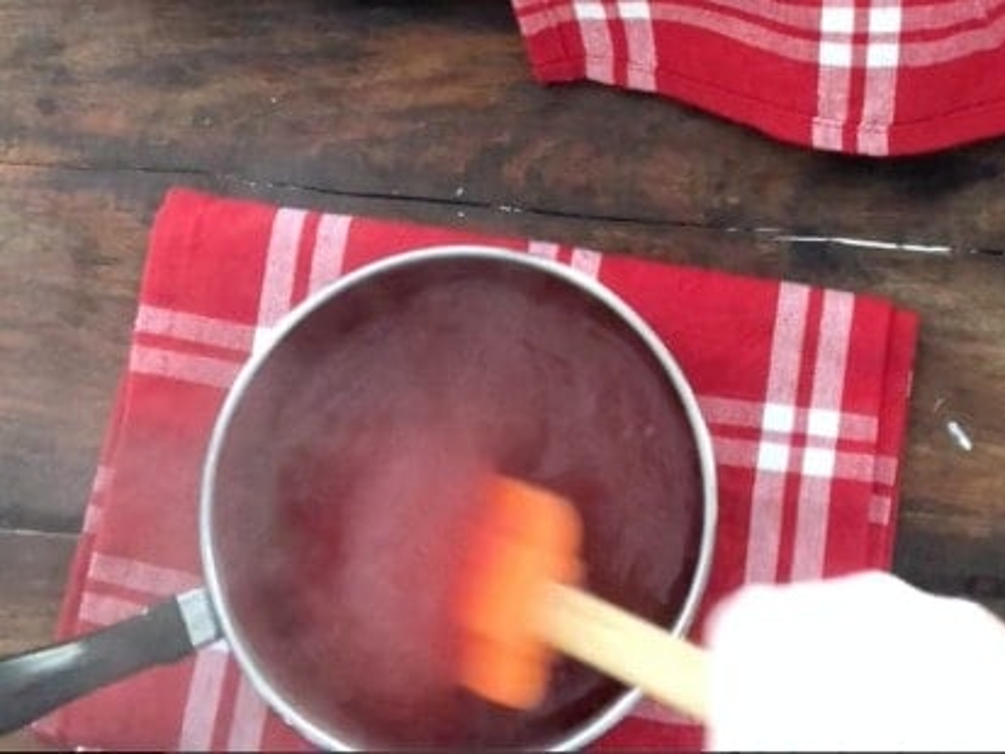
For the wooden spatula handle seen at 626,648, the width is 2.1 cm.
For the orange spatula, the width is 6.8 cm.
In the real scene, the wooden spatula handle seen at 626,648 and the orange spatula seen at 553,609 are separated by 4.3 cm, point to point.
